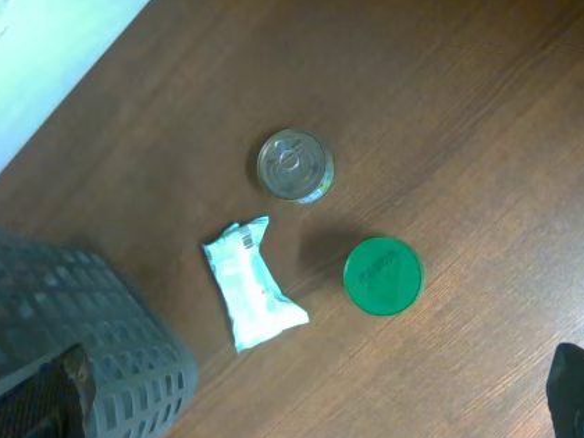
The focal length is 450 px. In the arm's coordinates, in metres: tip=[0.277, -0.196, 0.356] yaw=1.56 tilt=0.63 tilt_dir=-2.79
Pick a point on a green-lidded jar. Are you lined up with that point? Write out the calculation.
Green-lidded jar: pixel (384, 277)
Going straight down, the gripper lands at: (411, 298)
Offset right in the image ≈ -0.021 m
Offset up in the image ≈ 0.017 m
Image right, in the arm's axes = (cos(yaw), sin(yaw)) = (cos(1.56), sin(1.56)) = (0.011, 1.000)
Image up, in the arm's axes = (-sin(yaw), cos(yaw)) = (-1.000, 0.011)
Move = offset right * image right + offset up * image up = -0.021 * (0.011, 1.000) + 0.017 * (-1.000, 0.011) = (-0.017, -0.021) m
New position = tip + move = (0.277, -0.196) + (-0.017, -0.021) = (0.260, -0.217) m
Length of the move = sqrt((-0.017)^2 + (-0.021)^2) = 0.027 m
Lined up (within 0.02 m)? 0.027 >= 0.02, so no
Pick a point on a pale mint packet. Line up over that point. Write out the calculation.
Pale mint packet: pixel (263, 313)
Going straight down, the gripper lands at: (411, 298)
Offset right in the image ≈ -0.150 m
Offset up in the image ≈ -0.021 m
Image right, in the arm's axes = (cos(yaw), sin(yaw)) = (cos(1.56), sin(1.56)) = (0.011, 1.000)
Image up, in the arm's axes = (-sin(yaw), cos(yaw)) = (-1.000, 0.011)
Move = offset right * image right + offset up * image up = -0.150 * (0.011, 1.000) + (-0.021) * (-1.000, 0.011) = (0.019, -0.150) m
New position = tip + move = (0.277, -0.196) + (0.019, -0.150) = (0.296, -0.346) m
Length of the move = sqrt(0.019^2 + (-0.150)^2) = 0.151 m
Lined up to begin with (within 0.02 m)? 0.151 >= 0.02, so no
